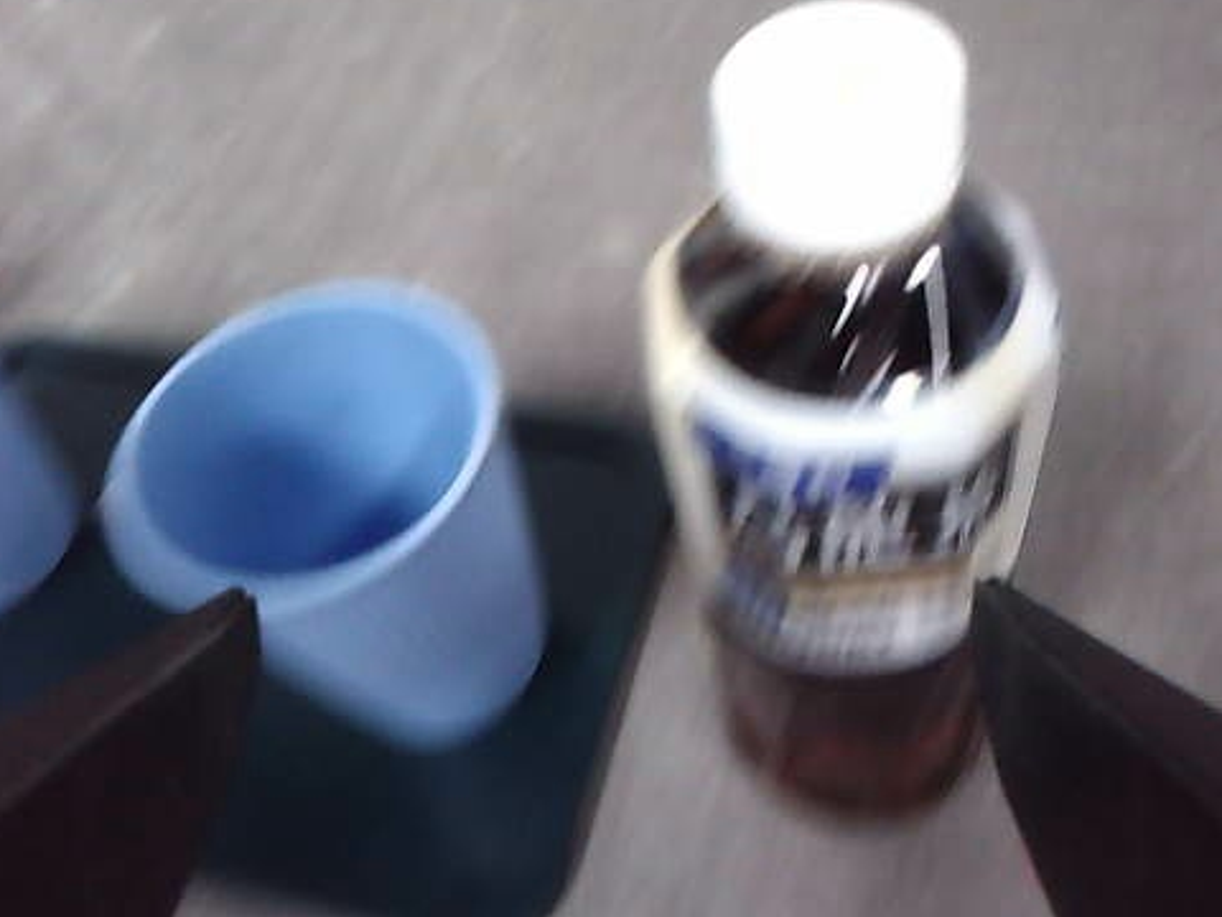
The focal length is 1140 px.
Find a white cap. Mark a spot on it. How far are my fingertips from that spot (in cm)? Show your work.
Where the fingertips would meet: at (622, 621), depth ≈ 12.3 cm
White cap: at (838, 100), depth ≈ 13.8 cm
Forward = object depth − fingertip depth = 13.8 − 12.3 = 1.5 cm
Right of the fingertips ≈ 2.6 cm
Down from the fingertips ≈ -5.9 cm
Total distance = √(forward² + right² + down²) = √(1.5² + 2.6² + (-5.9)²) = 6.6 cm
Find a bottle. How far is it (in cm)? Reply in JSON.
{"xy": [851, 322], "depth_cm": 14.8}
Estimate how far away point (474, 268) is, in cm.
41.6
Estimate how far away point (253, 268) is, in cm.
43.4
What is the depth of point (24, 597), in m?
0.35
